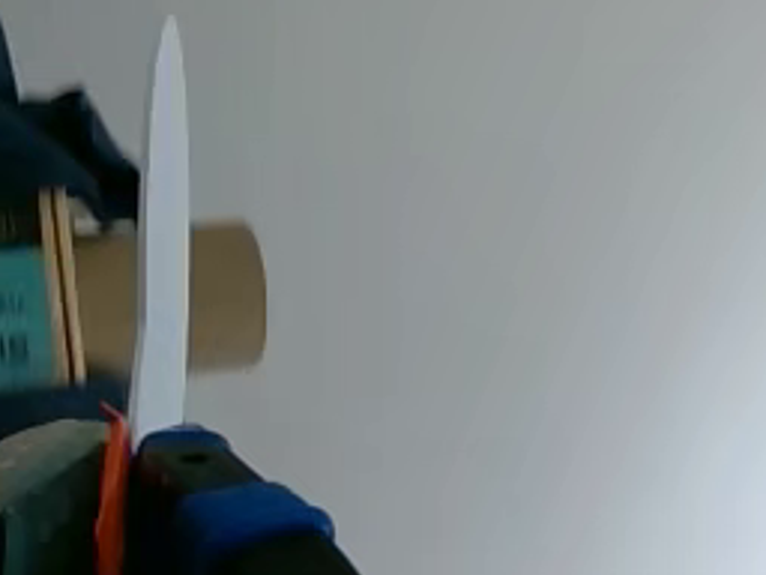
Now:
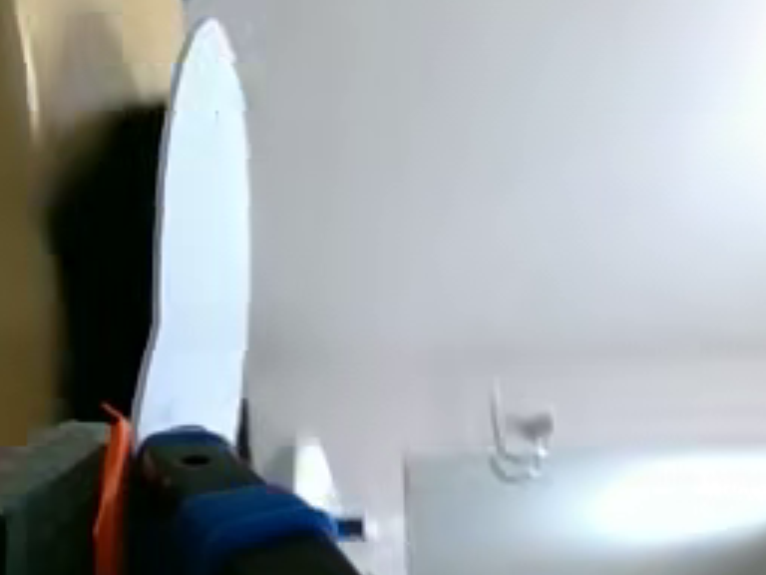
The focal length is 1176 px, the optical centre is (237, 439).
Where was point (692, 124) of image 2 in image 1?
out of view
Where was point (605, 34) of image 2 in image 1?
out of view
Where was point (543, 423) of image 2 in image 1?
out of view
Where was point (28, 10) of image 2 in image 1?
out of view
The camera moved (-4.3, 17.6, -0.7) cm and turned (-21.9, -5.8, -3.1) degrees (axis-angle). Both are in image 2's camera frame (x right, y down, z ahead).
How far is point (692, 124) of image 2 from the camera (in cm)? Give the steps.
Match in image 1: out of view, so can't triangulate
Estimated depth ≈ 178.6 cm
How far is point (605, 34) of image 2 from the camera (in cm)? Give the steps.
Match in image 1: out of view, so can't triangulate
Estimated depth ≈ 160.3 cm
